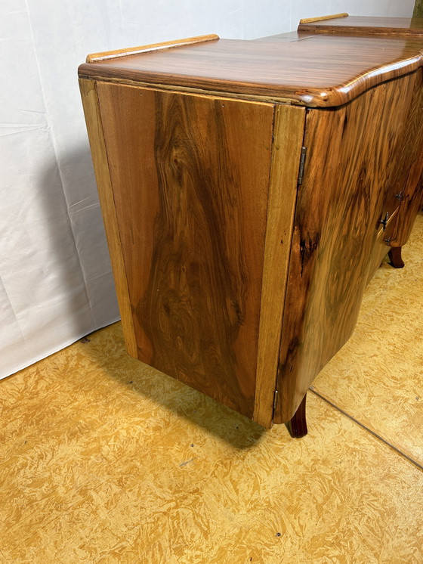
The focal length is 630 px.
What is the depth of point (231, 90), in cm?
86.3
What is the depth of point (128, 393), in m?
1.47
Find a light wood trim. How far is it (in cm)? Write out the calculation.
Pixel: (278, 252)
Opposite edges: (262, 425), (289, 107)
Apparent size = √((289 - 262)² + (425 - 107)²) = 319 px
Physical size ≈ 46.7 cm
Depth = focal length · physical size / apparent size = 630 · 46.7 / 319 = 92.2 cm
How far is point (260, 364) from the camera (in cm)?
105.5
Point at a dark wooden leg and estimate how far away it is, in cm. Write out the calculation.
Pixel: (298, 422)
Opposite edges: (294, 438), (306, 394)
Apparent size = √((306 - 294)² + (438 - 394)²) = 46 px
Physical size ≈ 9.7 cm
Depth = focal length · physical size / apparent size = 630 · 9.7 / 46 = 132.8 cm
